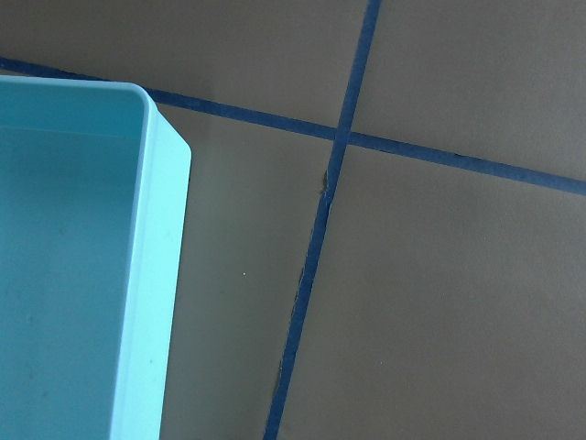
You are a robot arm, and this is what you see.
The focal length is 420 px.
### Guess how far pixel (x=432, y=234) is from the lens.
about 32.1 cm

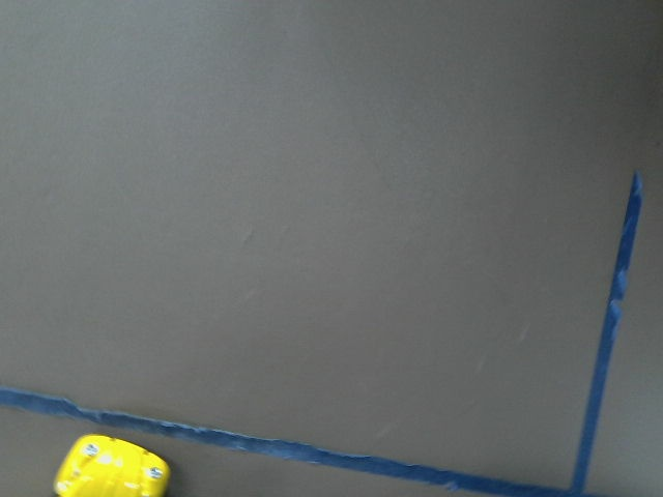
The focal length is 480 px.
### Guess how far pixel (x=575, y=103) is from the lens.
about 30.6 cm

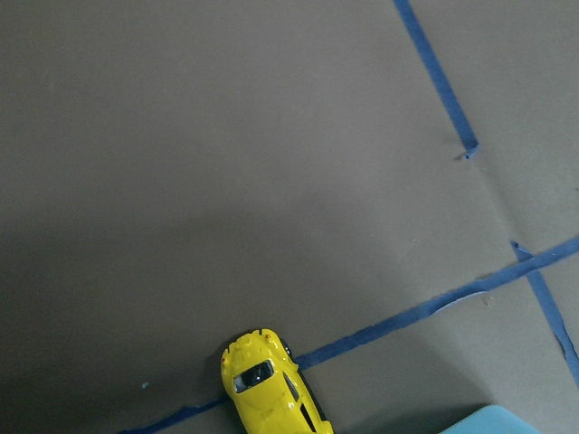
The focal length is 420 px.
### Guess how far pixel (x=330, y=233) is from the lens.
about 29.2 cm

